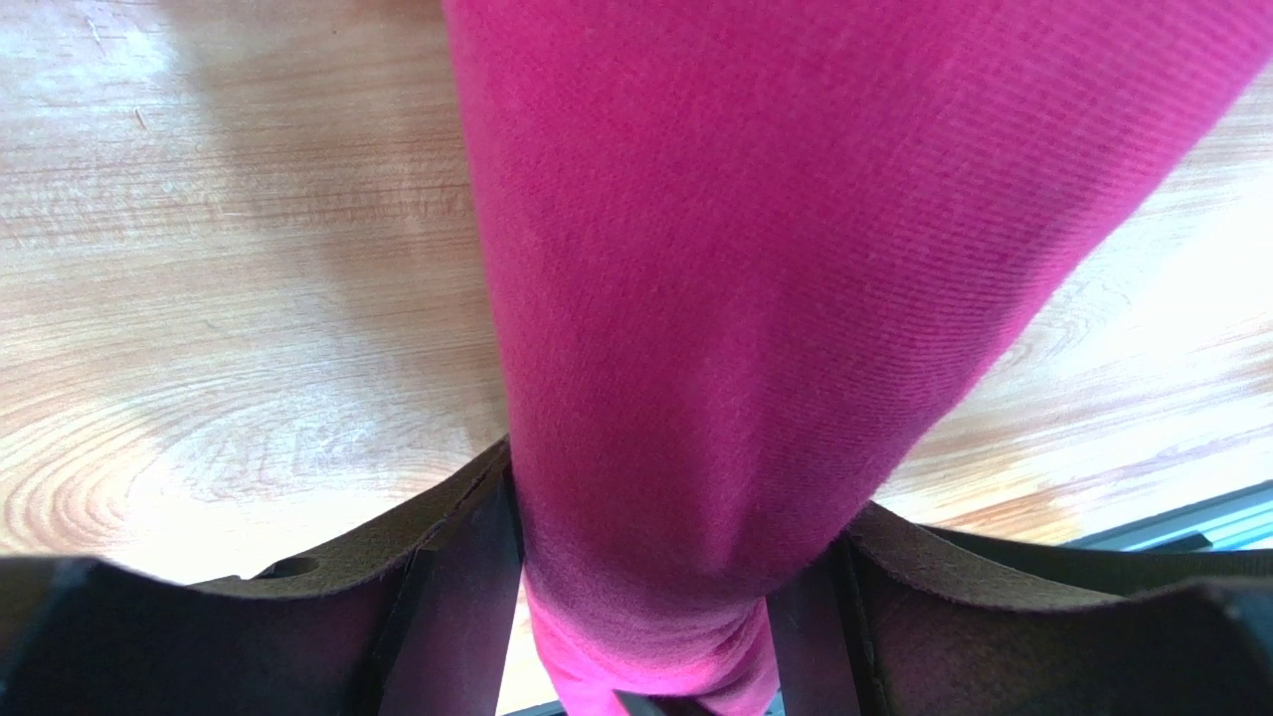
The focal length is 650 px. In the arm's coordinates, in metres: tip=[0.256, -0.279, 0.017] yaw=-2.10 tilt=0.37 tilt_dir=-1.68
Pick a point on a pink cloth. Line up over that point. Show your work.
Pink cloth: pixel (802, 187)
Spot straight below the gripper: (642, 446)
Error right in the image ≈ 0.002 m
Error up in the image ≈ 0.084 m
Image right, in the arm's axes = (cos(yaw), sin(yaw)) = (cos(-2.10), sin(-2.10)) = (-0.505, -0.863)
Image up, in the arm's axes = (-sin(yaw), cos(yaw)) = (0.863, -0.505)
Move = error right × image right + error up × image up = 0.002 × (-0.505, -0.863) + 0.084 × (0.863, -0.505) = (0.071, -0.044) m
Target = tip + move = (0.256, -0.279) + (0.071, -0.044) = (0.327, -0.323) m
Length of the move = √(0.071² + (-0.044)²) = 0.084 m
Lined up before moving (within 0.02 m)? 0.084 ≥ 0.02, so no
